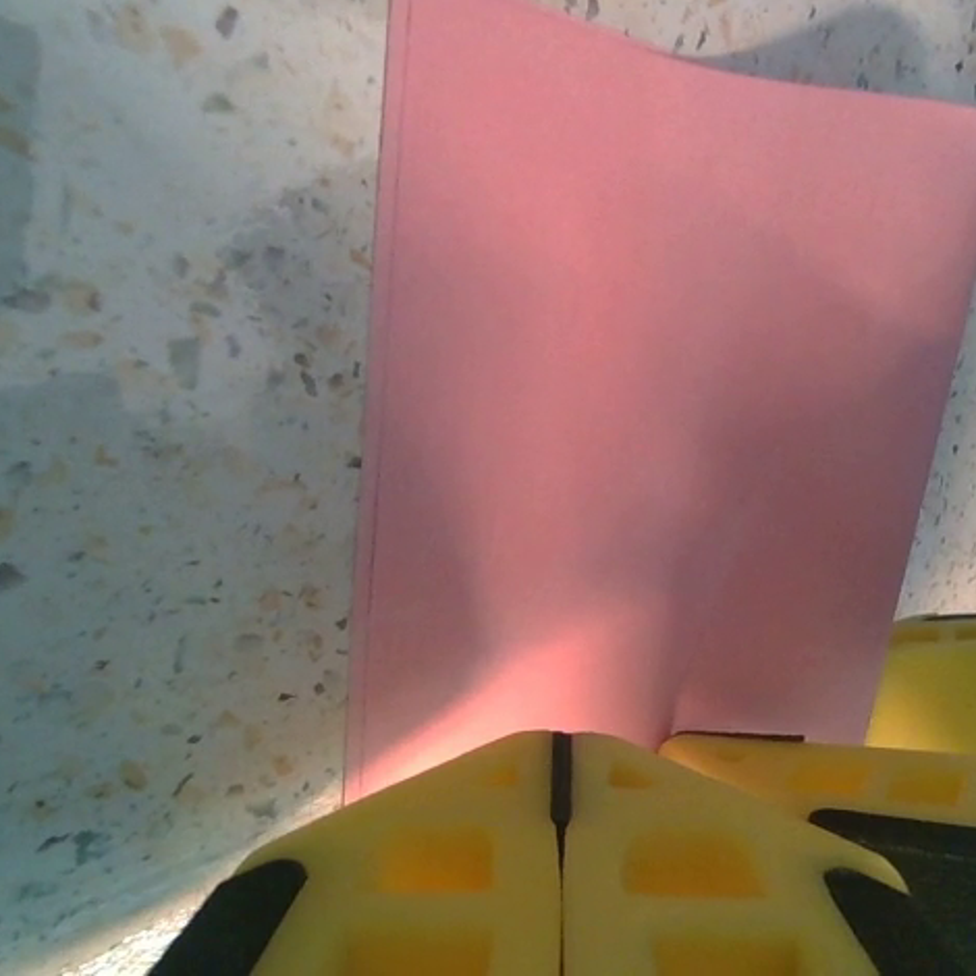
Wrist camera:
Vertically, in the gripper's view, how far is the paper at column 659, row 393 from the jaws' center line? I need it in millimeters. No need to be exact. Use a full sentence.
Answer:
Relative to where the jaws point in the wrist view, the paper at column 659, row 393 is 36 mm up.
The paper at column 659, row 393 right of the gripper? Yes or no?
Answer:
yes
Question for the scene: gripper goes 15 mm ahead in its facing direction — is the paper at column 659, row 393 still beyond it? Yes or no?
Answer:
yes
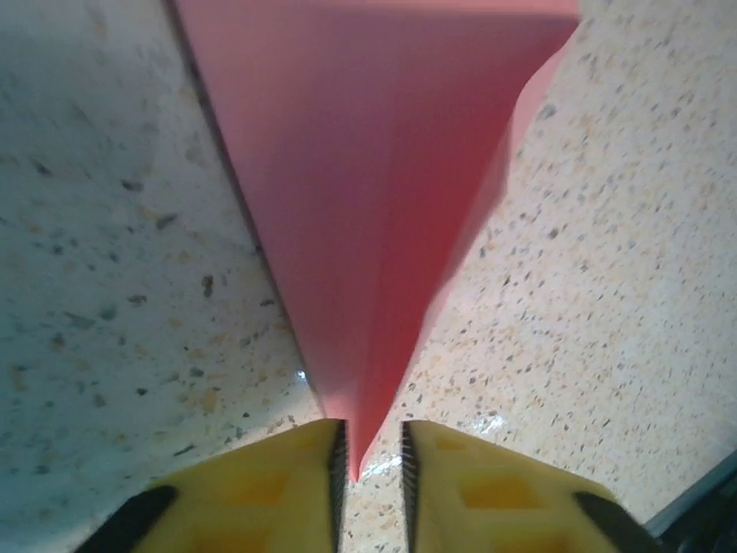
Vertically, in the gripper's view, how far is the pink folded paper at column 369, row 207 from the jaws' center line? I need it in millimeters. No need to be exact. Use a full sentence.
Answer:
Relative to where the jaws point in the wrist view, the pink folded paper at column 369, row 207 is 41 mm up.
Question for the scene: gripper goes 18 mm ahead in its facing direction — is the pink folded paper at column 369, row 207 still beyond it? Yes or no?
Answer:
yes
